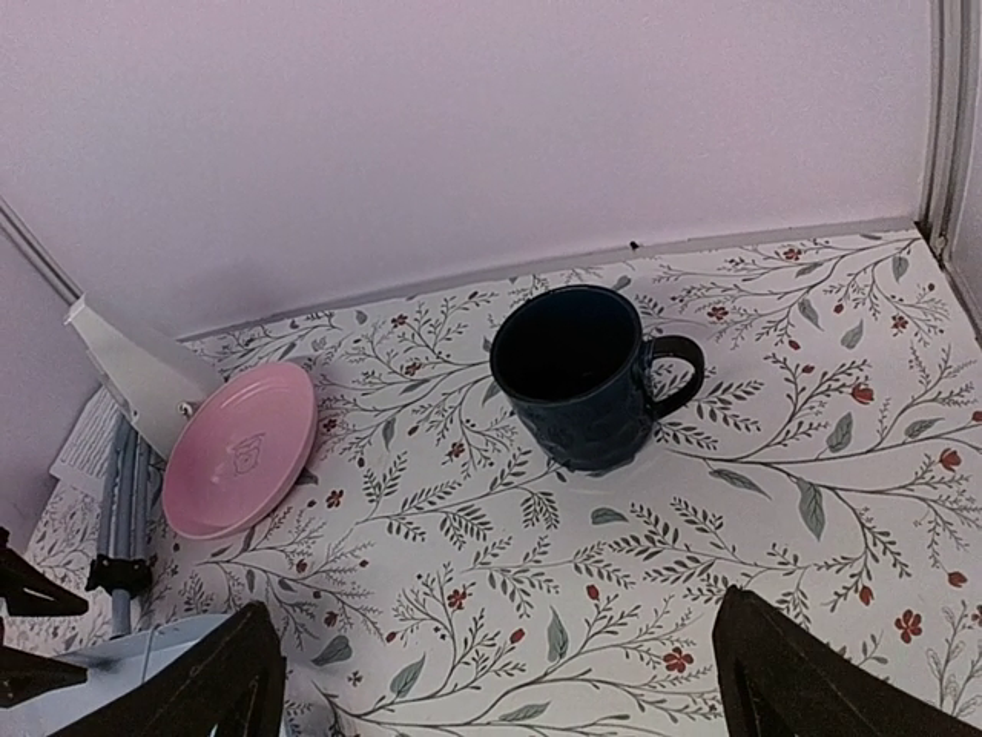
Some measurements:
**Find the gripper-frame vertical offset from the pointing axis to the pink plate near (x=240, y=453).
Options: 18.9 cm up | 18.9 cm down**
18.9 cm down

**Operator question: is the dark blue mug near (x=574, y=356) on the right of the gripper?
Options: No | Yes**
Yes

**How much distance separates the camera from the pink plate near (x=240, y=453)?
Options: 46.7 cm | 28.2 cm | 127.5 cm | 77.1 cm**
46.7 cm

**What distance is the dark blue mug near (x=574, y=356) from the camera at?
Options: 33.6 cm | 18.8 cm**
33.6 cm

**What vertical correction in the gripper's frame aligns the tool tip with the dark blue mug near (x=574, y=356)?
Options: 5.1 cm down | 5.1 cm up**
5.1 cm down

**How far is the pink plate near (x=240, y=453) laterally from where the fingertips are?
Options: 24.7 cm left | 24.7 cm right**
24.7 cm left

